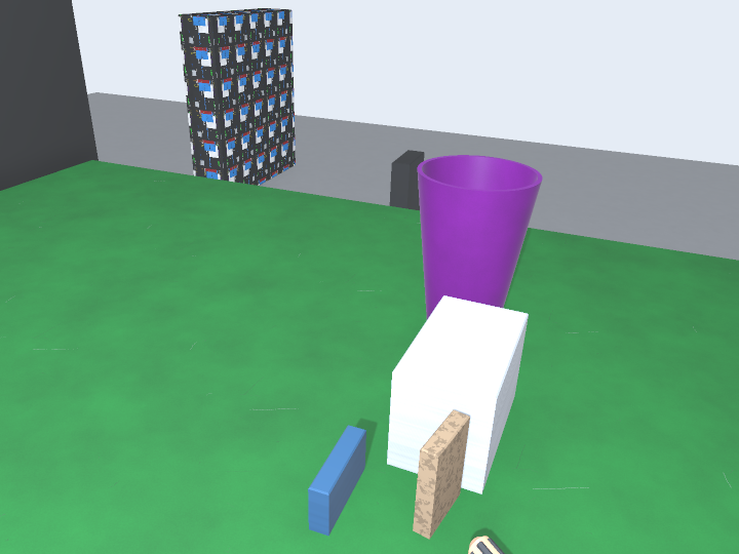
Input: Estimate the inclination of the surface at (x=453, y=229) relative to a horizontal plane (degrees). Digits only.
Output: 83
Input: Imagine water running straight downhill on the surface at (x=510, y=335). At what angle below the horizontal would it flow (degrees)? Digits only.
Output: 0
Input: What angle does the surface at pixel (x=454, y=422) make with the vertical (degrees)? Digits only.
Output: 90
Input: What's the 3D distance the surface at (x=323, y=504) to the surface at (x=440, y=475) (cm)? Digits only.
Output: 6
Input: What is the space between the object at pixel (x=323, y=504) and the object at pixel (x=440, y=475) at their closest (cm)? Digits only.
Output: 4
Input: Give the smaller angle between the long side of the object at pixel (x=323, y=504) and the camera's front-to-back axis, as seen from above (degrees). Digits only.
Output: 20
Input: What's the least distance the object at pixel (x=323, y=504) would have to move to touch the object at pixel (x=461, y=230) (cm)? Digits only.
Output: 14
